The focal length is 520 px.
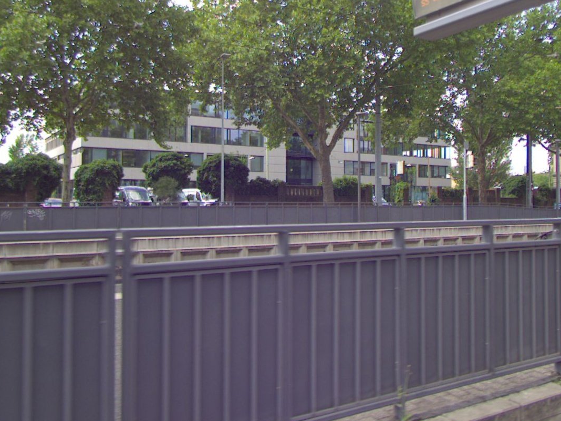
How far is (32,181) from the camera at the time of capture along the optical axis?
31566 mm

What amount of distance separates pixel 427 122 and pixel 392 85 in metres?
7.76

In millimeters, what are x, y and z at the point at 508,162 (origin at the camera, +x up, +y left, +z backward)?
(6801, -33234, -77299)

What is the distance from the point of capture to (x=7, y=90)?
2125 centimetres

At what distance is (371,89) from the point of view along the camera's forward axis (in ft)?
111

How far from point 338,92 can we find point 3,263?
29.5 m

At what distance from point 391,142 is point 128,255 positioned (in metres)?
38.2

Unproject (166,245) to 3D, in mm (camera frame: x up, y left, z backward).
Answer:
(-861, 2907, -13047)

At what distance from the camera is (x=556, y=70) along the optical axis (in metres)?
34.7

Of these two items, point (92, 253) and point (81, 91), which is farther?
point (81, 91)

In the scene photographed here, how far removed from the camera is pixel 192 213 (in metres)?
18.2

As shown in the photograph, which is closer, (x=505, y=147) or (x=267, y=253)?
(x=267, y=253)

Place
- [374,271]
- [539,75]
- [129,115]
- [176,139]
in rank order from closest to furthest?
[374,271], [129,115], [539,75], [176,139]

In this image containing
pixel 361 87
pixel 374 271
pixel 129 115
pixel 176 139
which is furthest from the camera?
pixel 176 139

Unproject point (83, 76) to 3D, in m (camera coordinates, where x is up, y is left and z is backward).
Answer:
(6.15, 9.41, -23.99)

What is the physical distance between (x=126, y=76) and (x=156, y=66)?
233 cm

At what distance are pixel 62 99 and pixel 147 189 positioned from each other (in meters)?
18.3

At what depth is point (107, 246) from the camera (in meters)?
12.3

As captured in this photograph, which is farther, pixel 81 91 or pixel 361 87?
pixel 361 87

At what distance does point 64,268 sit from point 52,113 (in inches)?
804

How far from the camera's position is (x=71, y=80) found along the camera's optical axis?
2844cm

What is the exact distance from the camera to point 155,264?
1214 centimetres

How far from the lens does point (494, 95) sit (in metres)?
35.9
